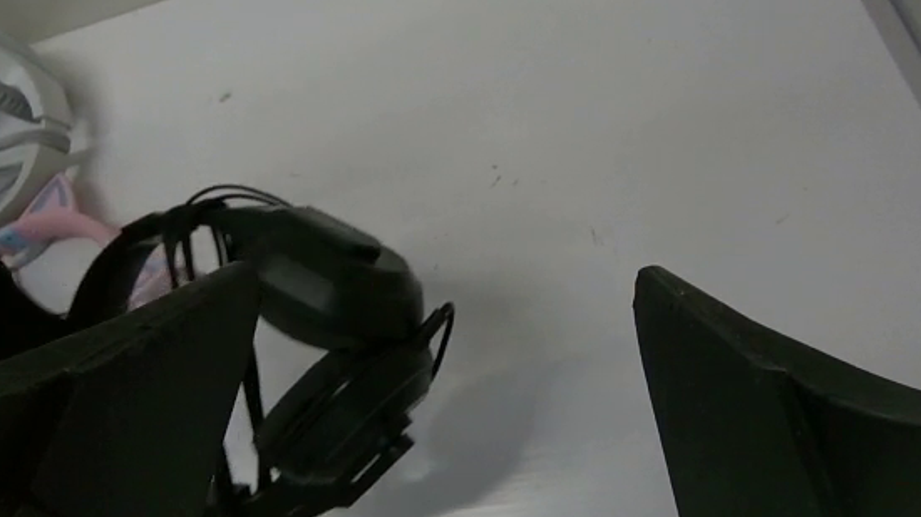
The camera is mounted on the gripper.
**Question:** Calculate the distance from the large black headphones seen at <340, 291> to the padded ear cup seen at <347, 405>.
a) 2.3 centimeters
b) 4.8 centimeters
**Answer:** b

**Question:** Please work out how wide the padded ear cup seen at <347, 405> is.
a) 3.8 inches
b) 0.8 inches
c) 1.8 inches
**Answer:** c

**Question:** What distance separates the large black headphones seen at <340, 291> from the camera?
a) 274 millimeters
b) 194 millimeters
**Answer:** a

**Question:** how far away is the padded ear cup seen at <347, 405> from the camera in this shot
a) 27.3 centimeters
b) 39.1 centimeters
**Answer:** a

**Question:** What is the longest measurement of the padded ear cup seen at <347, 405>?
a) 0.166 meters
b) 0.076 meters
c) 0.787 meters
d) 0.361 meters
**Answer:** b

